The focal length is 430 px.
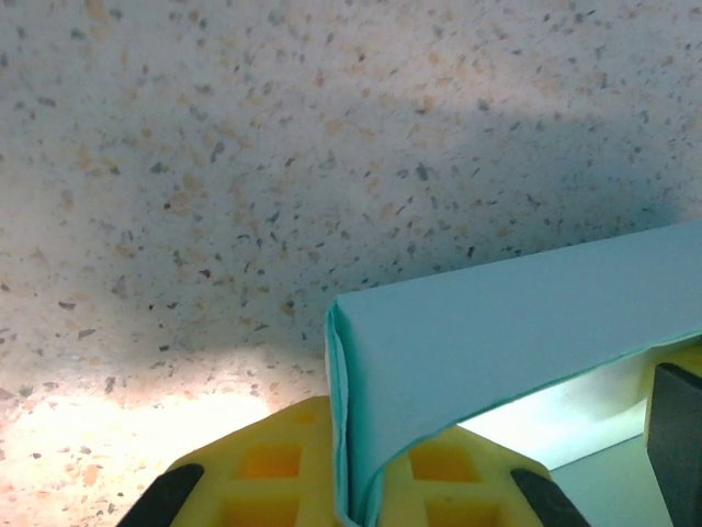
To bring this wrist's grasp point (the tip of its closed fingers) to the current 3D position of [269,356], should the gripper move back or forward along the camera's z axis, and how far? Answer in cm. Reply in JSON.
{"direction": "forward", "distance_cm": 2.2}

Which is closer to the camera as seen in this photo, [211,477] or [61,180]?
[211,477]

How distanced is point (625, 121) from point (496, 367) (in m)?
0.111

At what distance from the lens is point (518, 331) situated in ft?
0.281

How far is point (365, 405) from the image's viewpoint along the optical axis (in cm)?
7.5

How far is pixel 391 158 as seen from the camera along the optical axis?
0.115 metres

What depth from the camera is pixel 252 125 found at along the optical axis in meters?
0.101

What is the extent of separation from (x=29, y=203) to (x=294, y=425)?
0.073m

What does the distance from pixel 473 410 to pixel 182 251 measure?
0.074 meters

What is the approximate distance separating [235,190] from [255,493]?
69 mm

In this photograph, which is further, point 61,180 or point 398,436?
point 61,180

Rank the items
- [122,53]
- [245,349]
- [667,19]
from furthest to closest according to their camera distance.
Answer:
[667,19]
[245,349]
[122,53]

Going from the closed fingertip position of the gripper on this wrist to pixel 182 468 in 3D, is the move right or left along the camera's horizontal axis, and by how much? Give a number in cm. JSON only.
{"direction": "left", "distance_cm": 2.6}

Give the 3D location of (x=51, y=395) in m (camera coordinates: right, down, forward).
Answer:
(-0.070, 0.031, 0.099)

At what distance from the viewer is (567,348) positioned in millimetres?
80

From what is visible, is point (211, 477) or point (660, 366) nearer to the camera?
point (211, 477)

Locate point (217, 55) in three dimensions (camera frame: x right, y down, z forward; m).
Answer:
(-0.030, -0.047, 0.096)

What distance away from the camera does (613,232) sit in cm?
14.7

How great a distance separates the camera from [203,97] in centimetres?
9.7

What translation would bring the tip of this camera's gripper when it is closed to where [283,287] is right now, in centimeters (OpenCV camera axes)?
(-1.9, -2.8, 1.9)

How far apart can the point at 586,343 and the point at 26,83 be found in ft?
0.400

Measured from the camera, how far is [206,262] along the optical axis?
105mm

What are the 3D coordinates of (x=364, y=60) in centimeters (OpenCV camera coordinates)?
(0.3, -5.1, 10.7)

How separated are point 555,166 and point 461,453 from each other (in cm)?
10.1

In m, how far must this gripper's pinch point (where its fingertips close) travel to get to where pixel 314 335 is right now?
0.031

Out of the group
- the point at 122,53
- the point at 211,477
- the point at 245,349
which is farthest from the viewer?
the point at 245,349

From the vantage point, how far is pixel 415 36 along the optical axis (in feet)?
0.360
